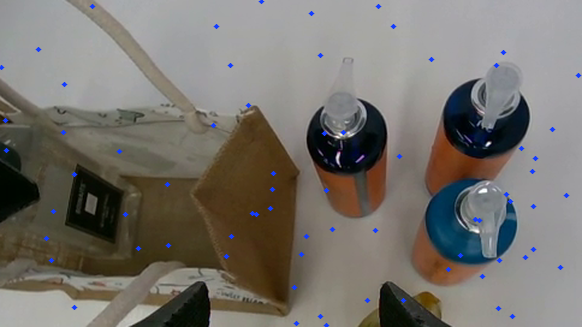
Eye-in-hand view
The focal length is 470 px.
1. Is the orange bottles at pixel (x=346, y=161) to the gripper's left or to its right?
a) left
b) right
b) right
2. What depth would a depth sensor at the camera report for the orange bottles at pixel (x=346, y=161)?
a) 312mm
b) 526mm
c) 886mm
a) 312mm
